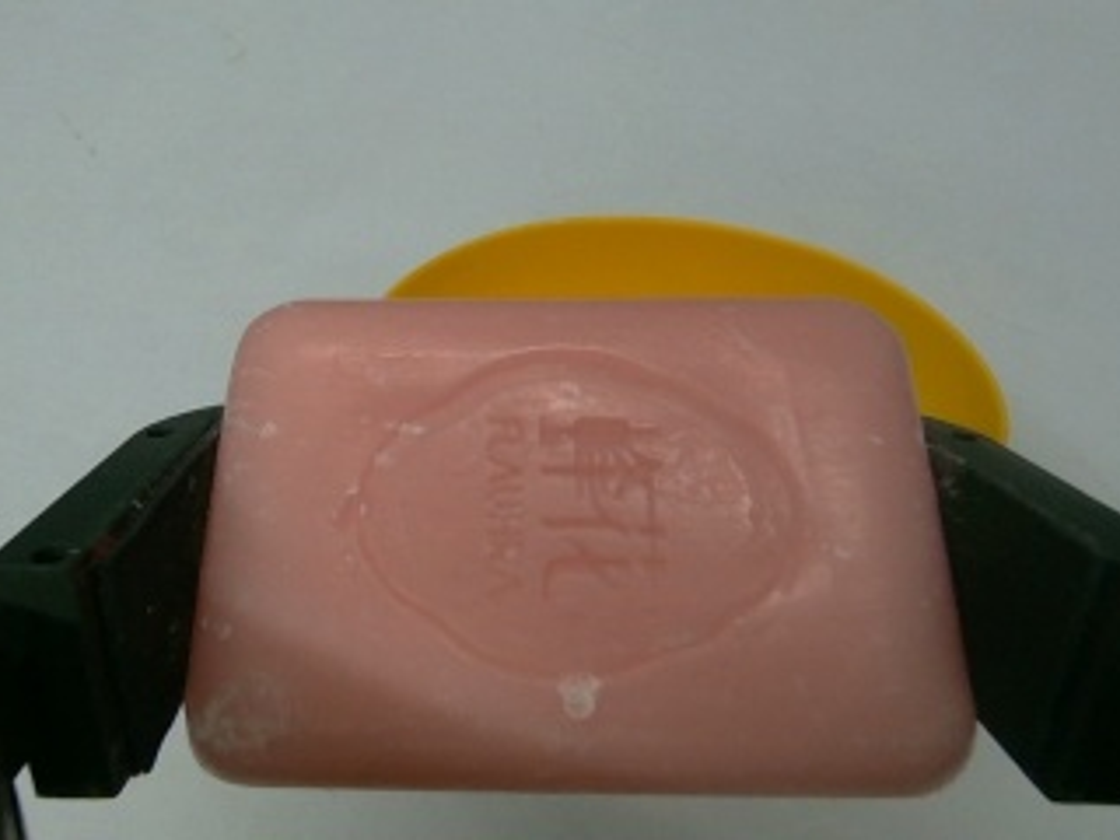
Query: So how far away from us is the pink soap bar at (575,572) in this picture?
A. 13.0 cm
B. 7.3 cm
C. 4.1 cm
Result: B.
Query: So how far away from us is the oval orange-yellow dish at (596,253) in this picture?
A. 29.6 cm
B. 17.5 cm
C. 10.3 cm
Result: B.
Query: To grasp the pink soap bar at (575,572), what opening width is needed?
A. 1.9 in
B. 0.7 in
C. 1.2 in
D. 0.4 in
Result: A.
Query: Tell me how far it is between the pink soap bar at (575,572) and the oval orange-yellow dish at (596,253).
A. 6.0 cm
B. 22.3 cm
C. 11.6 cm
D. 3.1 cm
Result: C.
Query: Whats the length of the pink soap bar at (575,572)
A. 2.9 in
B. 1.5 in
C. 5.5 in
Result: A.
